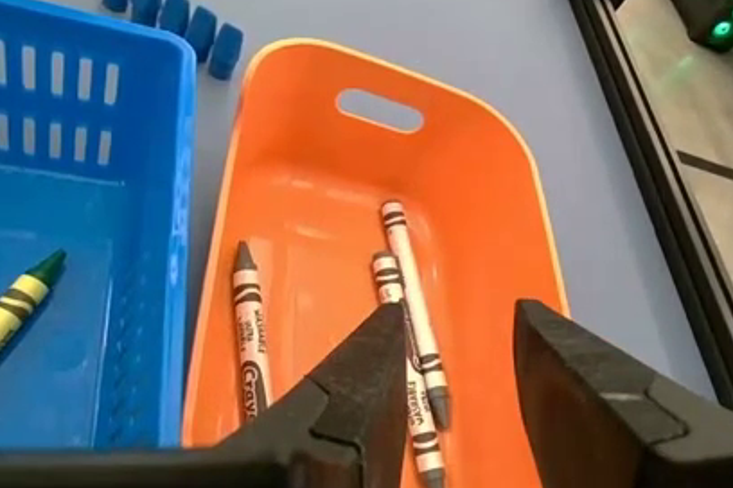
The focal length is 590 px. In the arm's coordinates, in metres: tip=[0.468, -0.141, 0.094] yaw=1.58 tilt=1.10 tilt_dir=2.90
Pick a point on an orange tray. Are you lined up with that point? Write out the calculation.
Orange tray: at (302, 104)
Going straight down, the gripper lands at: (297, 474)
Gap right in the image ~ -0.025 m
Gap up in the image ~ 0.110 m
Image right, in the arm's axes = (cos(yaw), sin(yaw)) = (cos(1.58), sin(1.58)) = (-0.009, 1.000)
Image up, in the arm's axes = (-sin(yaw), cos(yaw)) = (-1.000, -0.009)
Move = gap right * image right + gap up * image up = -0.025 * (-0.009, 1.000) + 0.110 * (-1.000, -0.009) = (-0.110, -0.026) m
New position = tip + move = (0.468, -0.141) + (-0.110, -0.026) = (0.358, -0.167) m
Distance to move = sqrt((-0.110)**2 + (-0.026)**2) = 0.113 m
Lined up (within 0.02 m)? 0.113 >= 0.02, so no
